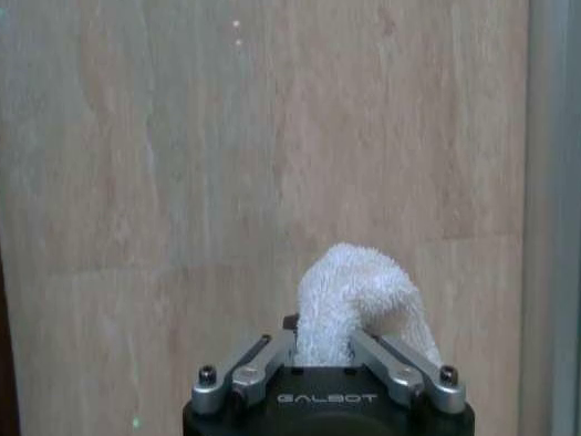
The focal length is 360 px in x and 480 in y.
### Find the distance between point (318, 137) and the camera. Measure in centimetres.
Looks like 31.1 centimeters.

### Distance of point (506, 74) from the lens in centimetres?
Point (506, 74) sits about 31.4 centimeters away.

### So how far away from us is point (238, 97) in this picture in centimetres?
Looks like 30.5 centimeters.

### Estimate depth: point (529, 41). Measure in centimetres.
It's roughly 30.0 centimeters from the lens.

### Distance between point (318, 137) and point (12, 318) please
Measure in centimetres.
28.7 centimeters or so.

### Where along the depth axis is point (102, 141), counting from the camera in centimetres?
30.1 centimeters, roughly.

